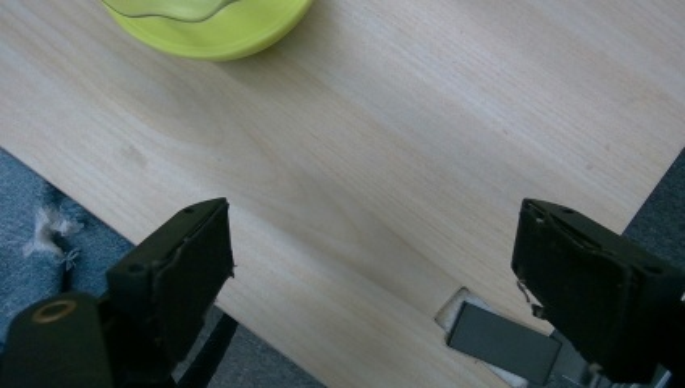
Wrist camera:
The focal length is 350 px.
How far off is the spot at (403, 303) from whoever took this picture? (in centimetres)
15.5 cm

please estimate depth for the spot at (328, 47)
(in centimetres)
15.5 cm

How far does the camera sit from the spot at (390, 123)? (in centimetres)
15.4 cm

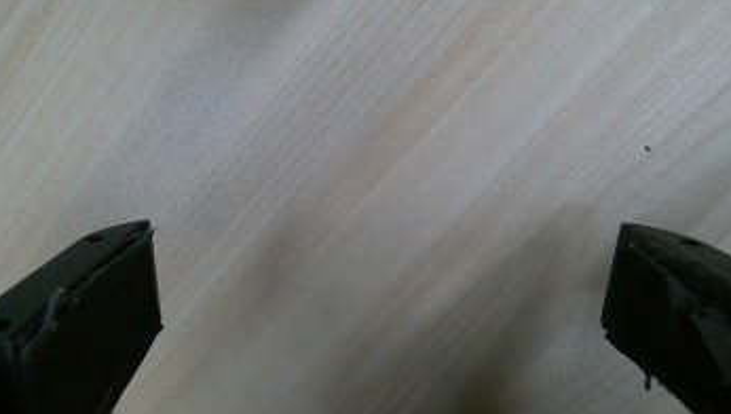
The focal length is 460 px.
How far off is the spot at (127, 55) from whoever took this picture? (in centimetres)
11.7 cm

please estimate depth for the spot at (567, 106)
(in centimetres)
10.9 cm

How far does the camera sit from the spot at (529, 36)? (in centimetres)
10.9 cm

